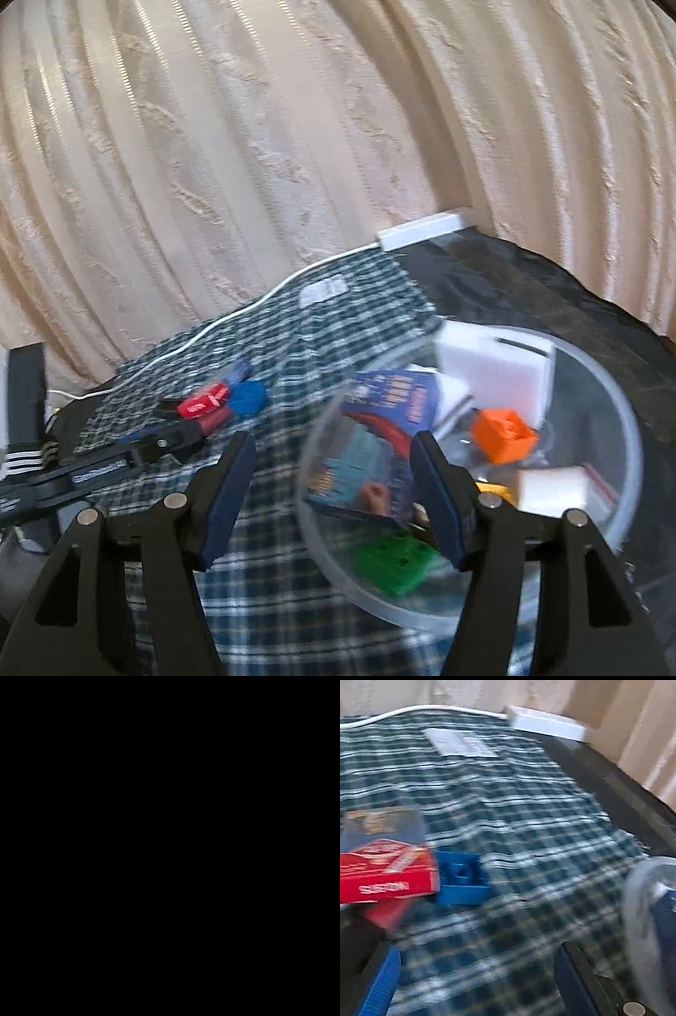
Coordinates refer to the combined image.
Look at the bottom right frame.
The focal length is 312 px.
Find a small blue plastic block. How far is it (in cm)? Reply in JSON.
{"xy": [462, 879], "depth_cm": 20.3}
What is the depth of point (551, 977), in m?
0.19
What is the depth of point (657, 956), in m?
0.18
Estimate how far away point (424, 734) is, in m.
0.39
